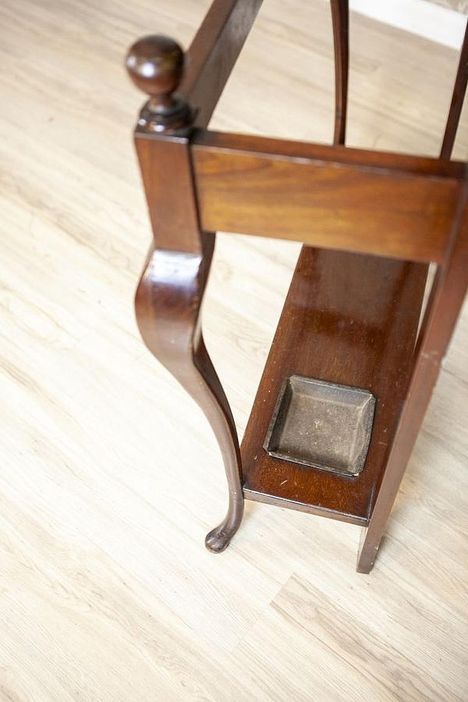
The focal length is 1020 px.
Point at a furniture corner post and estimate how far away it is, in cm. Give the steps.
Pixel: (179, 257)
Edge pixels: (147, 39), (221, 548)
Apparent span = √((221 − 147)² + (548 − 39)²) = 514 px
True span ≈ 57.7 cm
Distance from the camera = focal length × true span / apparent span = 1020 × 57.7 / 514 = 114.5 cm
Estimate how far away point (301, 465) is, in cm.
150.2
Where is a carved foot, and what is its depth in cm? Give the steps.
Pixel: (226, 526)
Edge pixels: (211, 552), (242, 496)
Apparent span = √((242 − 211)² + (552 − 496)²) = 64 px
True span ≈ 10.2 cm
Distance from the camera = focal length × true span / apparent span = 1020 × 10.2 / 64 = 162.6 cm
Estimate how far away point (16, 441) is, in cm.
180.4
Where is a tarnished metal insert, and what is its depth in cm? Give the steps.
Pixel: (322, 425)
Edge pixels: (273, 416), (370, 434)
Apparent span = √((370 − 273)² + (434 − 416)²) = 99 px
True span ≈ 14.9 cm
Distance from the camera = focal length × true span / apparent span = 1020 × 14.9 / 99 = 153.5 cm
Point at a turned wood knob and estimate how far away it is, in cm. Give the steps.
Pixel: (159, 83)
Edge pixels: (150, 36), (169, 131)
Apparent span = √((169 − 150)² + (131 − 36)²) = 97 px
True span ≈ 9.6 cm
Distance from the camera = focal length × true span / apparent span = 1020 × 9.6 / 97 = 100.9 cm
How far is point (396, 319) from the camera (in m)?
1.616
